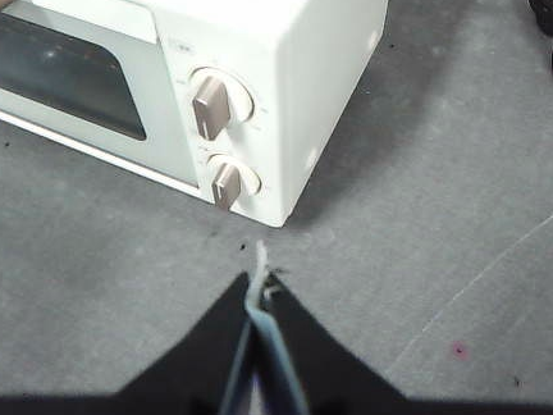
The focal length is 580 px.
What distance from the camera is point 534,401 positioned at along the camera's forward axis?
0.364m

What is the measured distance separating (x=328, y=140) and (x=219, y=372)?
1.142 ft

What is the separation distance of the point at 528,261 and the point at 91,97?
12.44 inches

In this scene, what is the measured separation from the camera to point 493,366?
37.4cm

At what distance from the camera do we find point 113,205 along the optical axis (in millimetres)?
439

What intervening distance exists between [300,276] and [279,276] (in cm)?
1.4

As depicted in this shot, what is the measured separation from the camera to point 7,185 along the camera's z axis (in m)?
0.449

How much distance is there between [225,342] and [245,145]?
0.774 feet

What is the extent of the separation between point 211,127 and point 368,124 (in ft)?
0.704

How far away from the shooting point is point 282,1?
253 millimetres

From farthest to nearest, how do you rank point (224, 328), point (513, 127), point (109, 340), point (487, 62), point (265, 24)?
1. point (487, 62)
2. point (513, 127)
3. point (109, 340)
4. point (265, 24)
5. point (224, 328)

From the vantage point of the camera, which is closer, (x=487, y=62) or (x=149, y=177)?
(x=149, y=177)

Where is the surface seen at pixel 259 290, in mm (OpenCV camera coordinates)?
(-4, 17, 118)

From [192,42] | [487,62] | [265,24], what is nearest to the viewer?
[265,24]

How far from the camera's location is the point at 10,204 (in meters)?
0.440

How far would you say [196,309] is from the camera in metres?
0.397

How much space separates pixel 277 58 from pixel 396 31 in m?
0.306

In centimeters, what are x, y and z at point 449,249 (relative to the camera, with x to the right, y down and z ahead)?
(12.3, 2.9, 41.6)

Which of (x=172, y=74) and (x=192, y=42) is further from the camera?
(x=172, y=74)

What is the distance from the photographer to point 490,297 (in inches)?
15.63

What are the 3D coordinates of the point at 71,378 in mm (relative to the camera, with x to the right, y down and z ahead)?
(-132, 110, 375)

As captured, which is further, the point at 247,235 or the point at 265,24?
the point at 247,235

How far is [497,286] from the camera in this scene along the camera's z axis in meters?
0.401
